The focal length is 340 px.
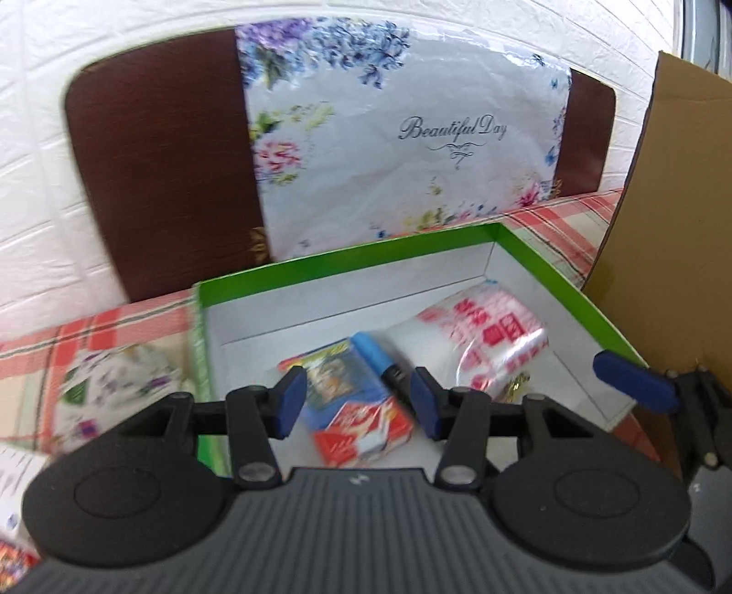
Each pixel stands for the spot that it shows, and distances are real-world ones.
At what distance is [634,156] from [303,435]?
12.62 inches

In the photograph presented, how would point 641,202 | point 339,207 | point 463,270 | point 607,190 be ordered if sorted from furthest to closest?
point 607,190 → point 339,207 → point 463,270 → point 641,202

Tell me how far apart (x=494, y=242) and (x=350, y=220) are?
6.12 inches

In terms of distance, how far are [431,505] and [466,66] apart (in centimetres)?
39.8

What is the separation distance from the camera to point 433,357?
21.1cm

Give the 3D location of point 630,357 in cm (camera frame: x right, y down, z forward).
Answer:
(19.8, 4.6, 18.4)

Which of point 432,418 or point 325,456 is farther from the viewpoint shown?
point 325,456

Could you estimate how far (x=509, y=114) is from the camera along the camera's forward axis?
365mm

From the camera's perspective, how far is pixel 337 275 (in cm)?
26.2

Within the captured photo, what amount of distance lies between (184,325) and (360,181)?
8.87 inches

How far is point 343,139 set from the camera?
0.303 meters

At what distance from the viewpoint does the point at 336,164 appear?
0.317 m

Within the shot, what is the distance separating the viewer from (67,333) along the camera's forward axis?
0.263 m

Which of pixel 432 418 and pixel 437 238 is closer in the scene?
pixel 432 418

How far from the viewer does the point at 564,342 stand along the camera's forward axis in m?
0.248

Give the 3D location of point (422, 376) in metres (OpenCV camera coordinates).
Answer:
(0.024, 0.030, 0.119)

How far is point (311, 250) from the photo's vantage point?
0.372 metres

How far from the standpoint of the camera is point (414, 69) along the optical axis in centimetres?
28.5

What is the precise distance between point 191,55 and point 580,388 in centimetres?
42.1

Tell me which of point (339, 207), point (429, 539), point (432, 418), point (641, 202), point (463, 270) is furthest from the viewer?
point (339, 207)

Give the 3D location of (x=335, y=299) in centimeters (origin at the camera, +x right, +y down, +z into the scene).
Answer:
(-1.7, 0.6, 27.6)

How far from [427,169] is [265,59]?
0.714 ft

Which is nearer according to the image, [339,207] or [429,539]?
[429,539]
